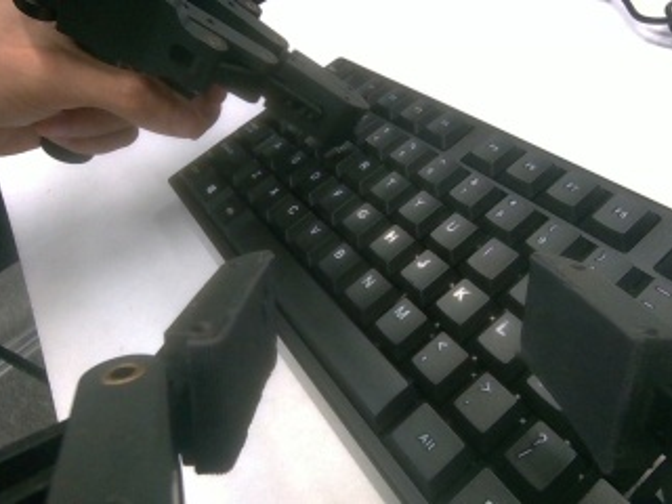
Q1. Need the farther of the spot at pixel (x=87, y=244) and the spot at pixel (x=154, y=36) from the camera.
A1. The spot at pixel (x=87, y=244)

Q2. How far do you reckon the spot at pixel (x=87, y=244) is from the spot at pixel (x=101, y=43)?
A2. 14.1cm

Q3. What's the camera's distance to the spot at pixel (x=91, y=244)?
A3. 27.0cm

